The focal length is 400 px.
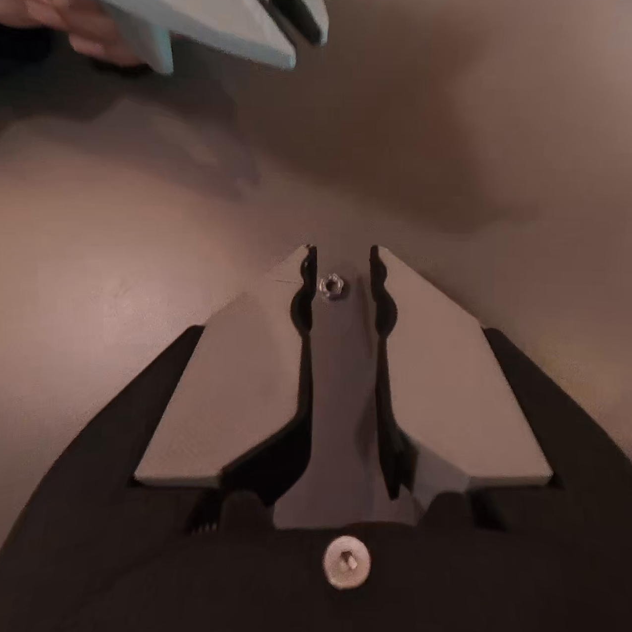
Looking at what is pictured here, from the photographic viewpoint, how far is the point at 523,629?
0.04 meters

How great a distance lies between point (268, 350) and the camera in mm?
90

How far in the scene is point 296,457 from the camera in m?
0.07

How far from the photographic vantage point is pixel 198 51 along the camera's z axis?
0.674 ft

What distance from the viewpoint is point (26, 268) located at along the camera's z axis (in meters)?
0.20

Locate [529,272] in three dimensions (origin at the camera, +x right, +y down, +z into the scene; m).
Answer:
(0.093, -0.020, 0.165)

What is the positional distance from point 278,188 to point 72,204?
10.3cm

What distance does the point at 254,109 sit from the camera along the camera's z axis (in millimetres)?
196

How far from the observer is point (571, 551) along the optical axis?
5.5 cm

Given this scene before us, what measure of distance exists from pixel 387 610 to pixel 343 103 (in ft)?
0.65

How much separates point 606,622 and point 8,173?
10.74 inches

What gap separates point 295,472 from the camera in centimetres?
7.7

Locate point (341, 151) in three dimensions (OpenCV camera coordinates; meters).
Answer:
(0.013, -0.080, 0.186)

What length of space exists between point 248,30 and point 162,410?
0.08 meters

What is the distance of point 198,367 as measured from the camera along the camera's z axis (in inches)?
3.42

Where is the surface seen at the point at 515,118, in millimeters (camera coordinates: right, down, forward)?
(94, -94, 175)

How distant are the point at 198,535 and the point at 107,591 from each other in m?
0.01
